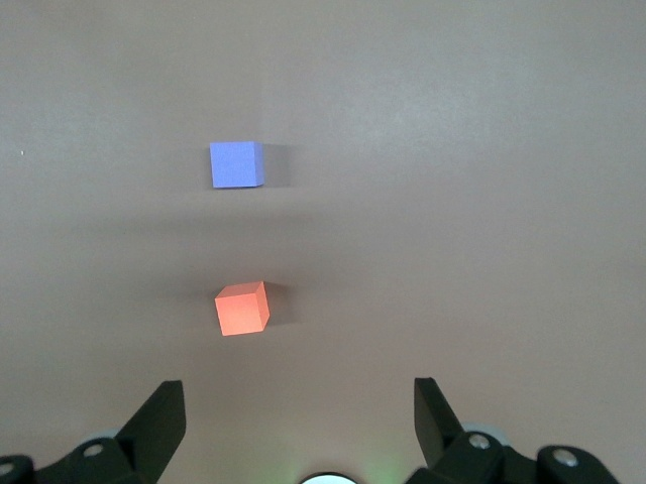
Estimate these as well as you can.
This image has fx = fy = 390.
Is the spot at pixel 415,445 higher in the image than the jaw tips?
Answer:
no
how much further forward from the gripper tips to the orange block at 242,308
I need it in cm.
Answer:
about 40.2 cm
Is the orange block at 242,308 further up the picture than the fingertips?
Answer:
yes
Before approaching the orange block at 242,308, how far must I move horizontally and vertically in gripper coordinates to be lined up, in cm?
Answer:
left: 10.6 cm, then down: 8.1 cm
